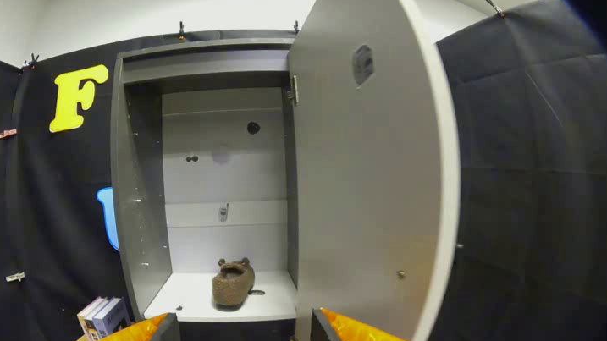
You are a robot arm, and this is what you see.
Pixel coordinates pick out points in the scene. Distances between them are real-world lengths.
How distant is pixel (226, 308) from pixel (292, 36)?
119.2 centimeters
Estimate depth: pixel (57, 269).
71.0 centimeters
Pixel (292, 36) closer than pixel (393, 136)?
no
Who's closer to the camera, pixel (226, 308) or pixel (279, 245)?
pixel (226, 308)
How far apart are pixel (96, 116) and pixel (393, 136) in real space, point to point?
110.3 centimeters
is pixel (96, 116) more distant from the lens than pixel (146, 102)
yes
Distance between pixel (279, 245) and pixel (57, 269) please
92.3 centimeters
